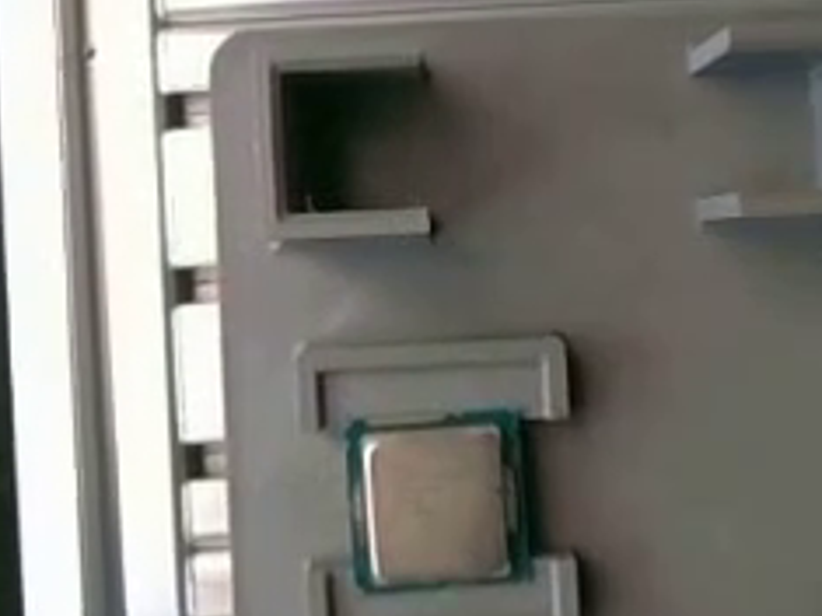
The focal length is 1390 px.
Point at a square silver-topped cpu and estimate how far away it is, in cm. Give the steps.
Position in the image: (431, 484)
Opposite edges: (429, 429), (438, 583)
Apparent size = sqrt((438 - 429)^2 + (583 - 429)^2) = 154 px
Real size ≈ 3.3 cm
Distance = focal length * real size / apparent size = 1390 * 3.3 / 154 = 29.8 cm
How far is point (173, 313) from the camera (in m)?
0.317
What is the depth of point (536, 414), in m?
0.300
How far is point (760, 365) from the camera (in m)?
0.311
